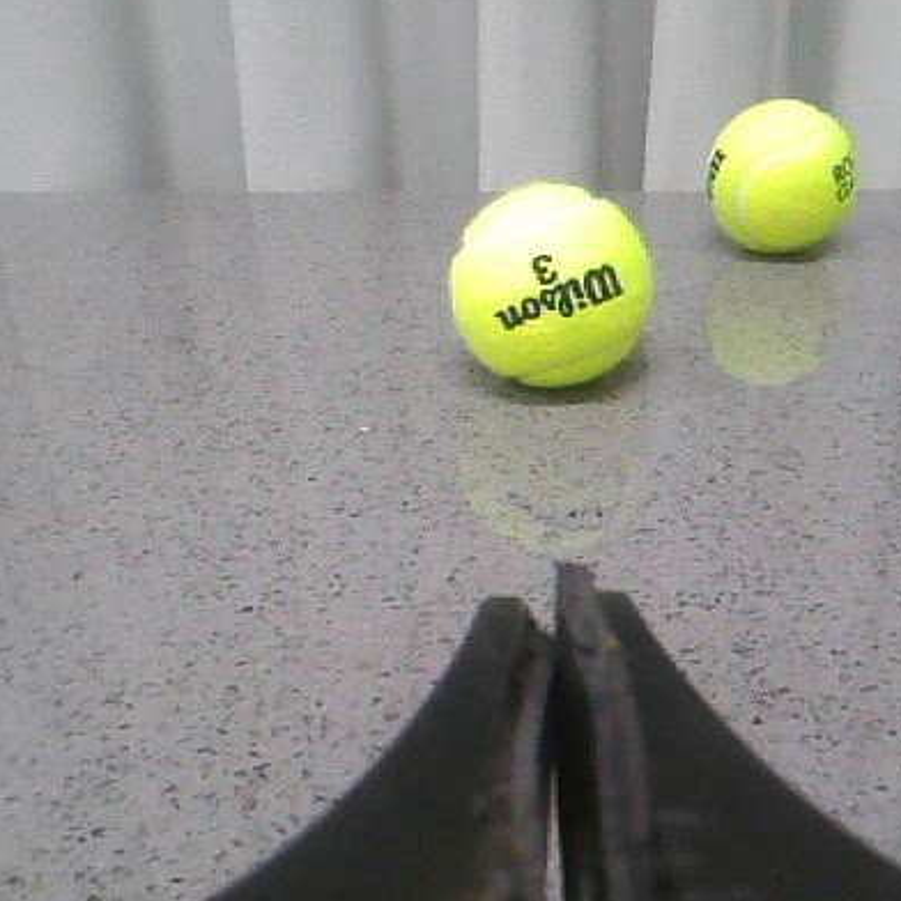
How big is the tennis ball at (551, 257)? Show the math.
Real size ≈ 6.7 cm
Edge pixels: (551, 185), (551, 387)
Size in pixels = 387 - 185 = 202 px
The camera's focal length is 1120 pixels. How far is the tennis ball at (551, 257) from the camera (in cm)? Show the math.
Depth = focal length · real size / size in pixels = 1120 · 6.7 / 202 = 37.1 cm
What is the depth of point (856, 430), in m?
0.354
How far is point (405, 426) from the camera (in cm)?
36.7
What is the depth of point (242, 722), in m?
0.236
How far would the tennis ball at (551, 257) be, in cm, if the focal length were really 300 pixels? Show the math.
Depth = focal length · real size / size in pixels = 300 · 6.7 / 202 = 10.0 cm
